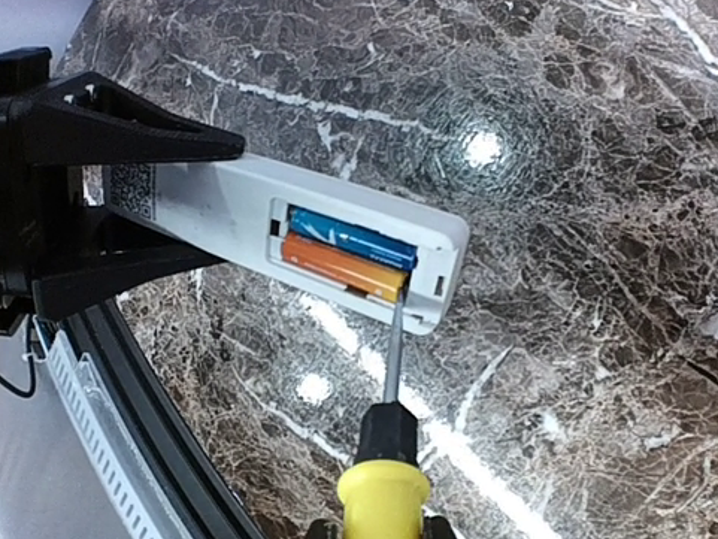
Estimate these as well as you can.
Which of these two is further from the camera: the blue battery at (356, 239), the yellow-handled screwdriver at (381, 520)?
Answer:
the blue battery
how far away is the orange battery at (342, 266) from the camera in this shot
Report lengths in centimetres.
Answer:
~16.0 cm
Camera distance of the point at (153, 403), in centimetres?
Answer:
~33.7 cm
